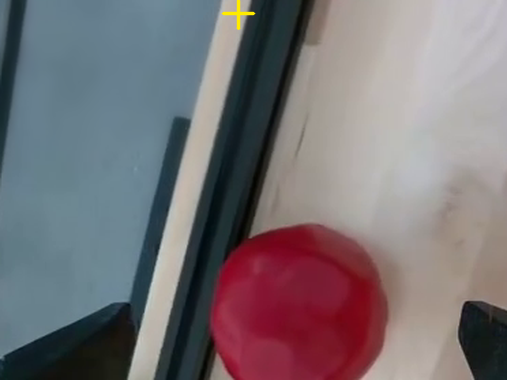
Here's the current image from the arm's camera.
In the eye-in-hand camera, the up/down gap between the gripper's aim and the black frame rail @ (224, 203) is 9 millimeters up.
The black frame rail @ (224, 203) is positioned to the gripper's left.
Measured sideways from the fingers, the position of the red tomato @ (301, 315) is 4 millimeters right.
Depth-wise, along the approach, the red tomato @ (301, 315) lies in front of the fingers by 28 millimeters.
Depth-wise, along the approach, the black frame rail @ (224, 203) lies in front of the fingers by 89 millimeters.
